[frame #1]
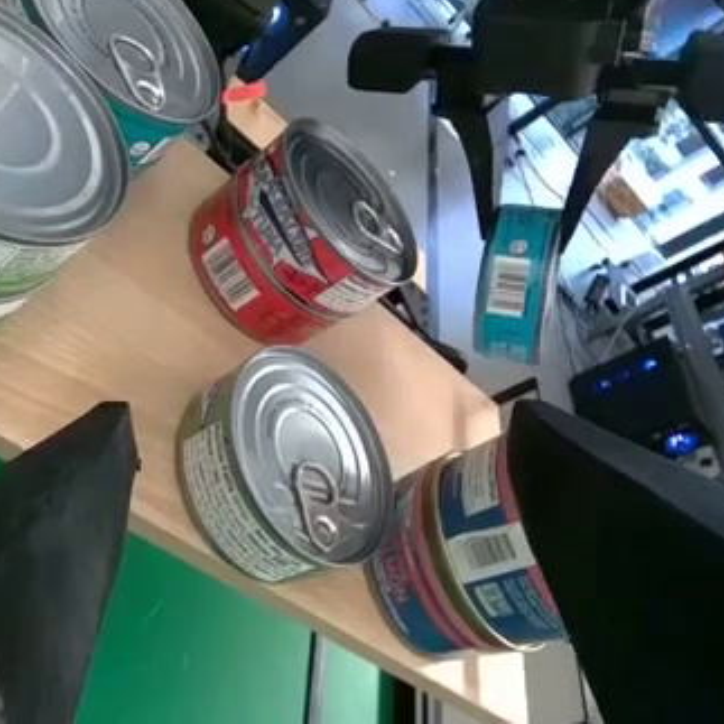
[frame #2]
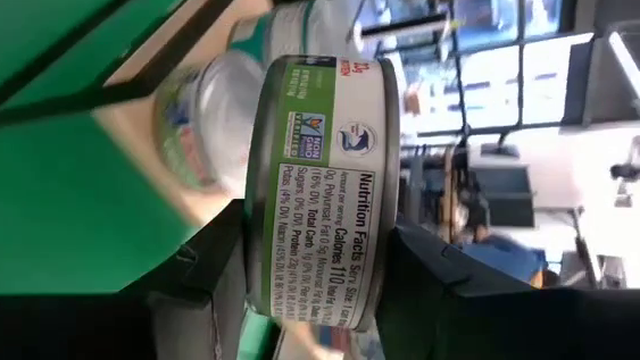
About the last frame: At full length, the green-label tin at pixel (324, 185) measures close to 7.1 centimetres.
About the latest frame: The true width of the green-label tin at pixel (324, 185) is 3.2 centimetres.
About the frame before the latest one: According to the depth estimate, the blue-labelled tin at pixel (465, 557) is 27.6 centimetres from the camera.
